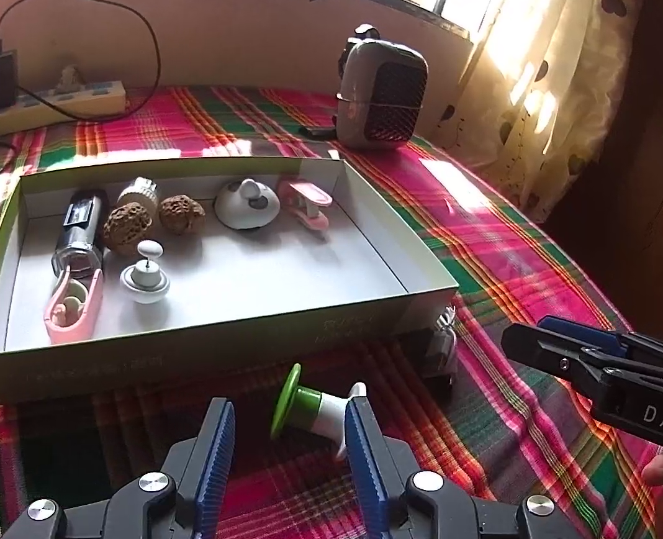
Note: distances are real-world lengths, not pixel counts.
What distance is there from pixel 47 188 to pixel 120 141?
13.9 cm

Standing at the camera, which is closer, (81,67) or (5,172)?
(5,172)

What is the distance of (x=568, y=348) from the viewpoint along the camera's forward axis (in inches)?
5.88

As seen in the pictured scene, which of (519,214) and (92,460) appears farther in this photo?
(519,214)

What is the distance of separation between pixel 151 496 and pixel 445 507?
6.2cm

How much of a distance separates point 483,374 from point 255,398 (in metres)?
0.14

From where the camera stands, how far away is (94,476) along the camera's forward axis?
0.360 feet

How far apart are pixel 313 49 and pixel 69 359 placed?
23.77 inches

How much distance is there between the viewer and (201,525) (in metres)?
0.06

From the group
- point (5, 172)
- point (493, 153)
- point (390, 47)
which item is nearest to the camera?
point (5, 172)

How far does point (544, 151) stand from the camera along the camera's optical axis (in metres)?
0.73

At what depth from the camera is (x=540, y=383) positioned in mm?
225

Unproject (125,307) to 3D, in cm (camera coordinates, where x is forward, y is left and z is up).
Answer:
(17.4, 10.4, -1.8)

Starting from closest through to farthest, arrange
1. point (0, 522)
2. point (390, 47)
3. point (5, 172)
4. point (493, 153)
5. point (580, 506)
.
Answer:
point (0, 522) < point (580, 506) < point (5, 172) < point (390, 47) < point (493, 153)

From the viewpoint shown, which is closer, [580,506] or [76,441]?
[76,441]

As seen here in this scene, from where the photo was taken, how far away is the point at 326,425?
140 mm

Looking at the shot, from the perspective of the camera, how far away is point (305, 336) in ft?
0.57

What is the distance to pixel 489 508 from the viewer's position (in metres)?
0.07

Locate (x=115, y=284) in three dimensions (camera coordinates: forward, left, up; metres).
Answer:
(0.183, 0.116, -0.006)

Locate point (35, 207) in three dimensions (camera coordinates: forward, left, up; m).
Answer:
(0.196, 0.193, 0.047)

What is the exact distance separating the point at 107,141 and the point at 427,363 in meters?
0.34

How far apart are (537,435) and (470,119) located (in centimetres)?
75.0

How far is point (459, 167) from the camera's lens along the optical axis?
20.45 inches
